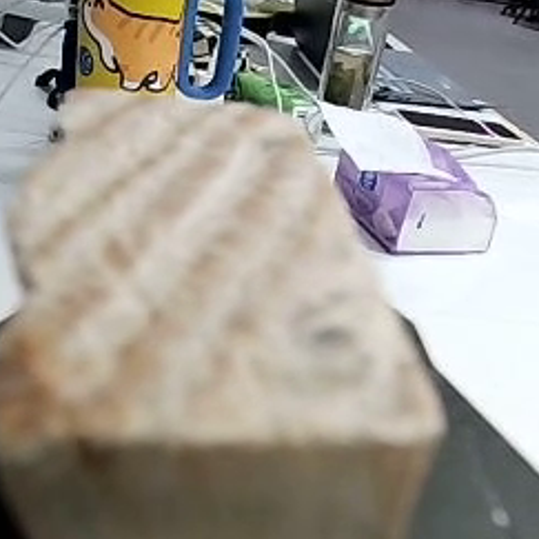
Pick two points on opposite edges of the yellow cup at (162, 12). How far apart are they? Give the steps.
Real span ≈ 13.0 cm
Edges: (80, 5), (241, 20)
Apparent span = √((241 − 80)² + (20 − 5)²) = 162 px
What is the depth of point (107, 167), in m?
0.073
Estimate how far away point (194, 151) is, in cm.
7.6
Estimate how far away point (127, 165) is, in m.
0.074
